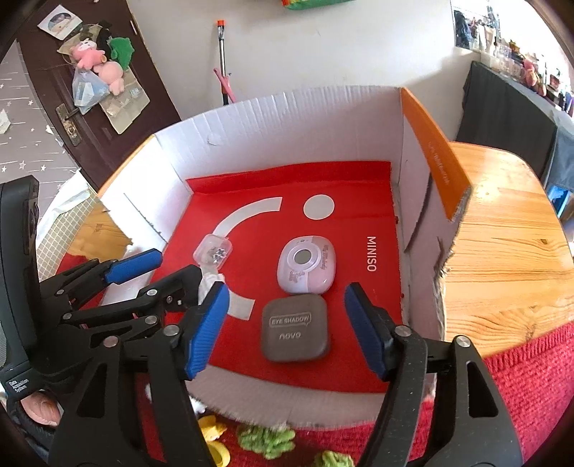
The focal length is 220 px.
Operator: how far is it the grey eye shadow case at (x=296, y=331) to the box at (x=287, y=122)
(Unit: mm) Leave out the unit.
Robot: 180
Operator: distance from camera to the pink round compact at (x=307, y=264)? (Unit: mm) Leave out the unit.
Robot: 162
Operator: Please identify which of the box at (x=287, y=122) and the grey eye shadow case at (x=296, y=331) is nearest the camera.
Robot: grey eye shadow case
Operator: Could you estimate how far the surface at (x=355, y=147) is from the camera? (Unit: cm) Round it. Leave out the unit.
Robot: 20
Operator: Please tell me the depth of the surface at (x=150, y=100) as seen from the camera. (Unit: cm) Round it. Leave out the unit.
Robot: 107
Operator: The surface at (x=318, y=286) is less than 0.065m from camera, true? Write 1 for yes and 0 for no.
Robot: 0
